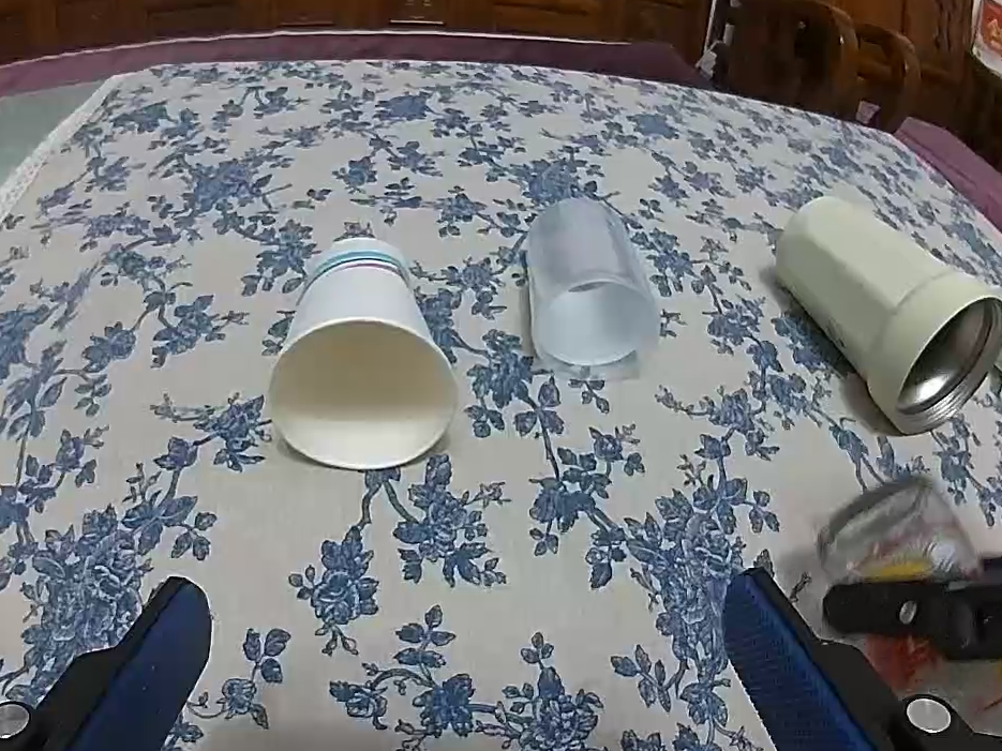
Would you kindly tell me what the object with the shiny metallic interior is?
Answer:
A cream tumbler
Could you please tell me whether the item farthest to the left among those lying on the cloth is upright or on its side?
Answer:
It is lying on its side.
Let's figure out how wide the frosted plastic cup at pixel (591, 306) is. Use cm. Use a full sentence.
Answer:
In reality, the frosted plastic cup at pixel (591, 306) is 5.6 cm wide.
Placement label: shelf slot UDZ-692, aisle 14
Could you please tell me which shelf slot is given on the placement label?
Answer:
The shelf slot is UDZ-692.
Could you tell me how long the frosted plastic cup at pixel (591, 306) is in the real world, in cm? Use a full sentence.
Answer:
The physical length of the frosted plastic cup at pixel (591, 306) comes to roughly 8.8 cm.
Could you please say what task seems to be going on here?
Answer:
Handling cups on a table
